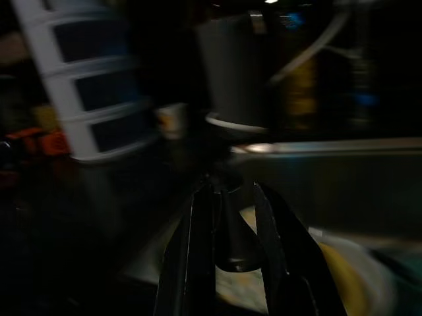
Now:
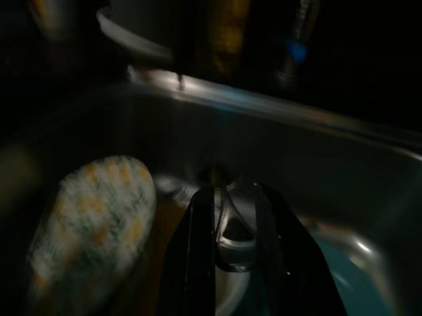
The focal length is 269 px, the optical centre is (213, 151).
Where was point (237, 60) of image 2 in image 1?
[314, 120]
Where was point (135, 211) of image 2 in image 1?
hidden
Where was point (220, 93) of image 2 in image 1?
[308, 146]
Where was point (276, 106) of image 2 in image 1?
[360, 145]
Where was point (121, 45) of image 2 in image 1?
[225, 130]
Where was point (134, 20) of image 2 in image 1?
[233, 111]
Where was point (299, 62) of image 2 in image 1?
[369, 107]
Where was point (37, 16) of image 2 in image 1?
[163, 127]
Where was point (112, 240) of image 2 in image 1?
hidden
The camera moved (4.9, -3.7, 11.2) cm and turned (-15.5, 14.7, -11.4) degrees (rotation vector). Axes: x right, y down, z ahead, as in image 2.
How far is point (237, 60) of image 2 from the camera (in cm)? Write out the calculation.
In image 1: (314, 120)
Lens distortion: small
Corrected for the turn = (314, 120) rotated by (15.5, -14.7, 11.4) degrees = (256, 61)
Shift in x = 256 - 237 = 19 px
Pixels from centre = 256 - 213 = 43 px
Depth = (focal length * move right - pixels from centre * move ahead) / shift = (269 * 4.9 - 43 * 11.2) / 19 = (1318.1 - 481.6) / 19 = 836.5 / 19 = 44.0 cm
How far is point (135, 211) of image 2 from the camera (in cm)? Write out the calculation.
In image 1: hidden, so can't triangulate
Depth ~ 24.2 cm
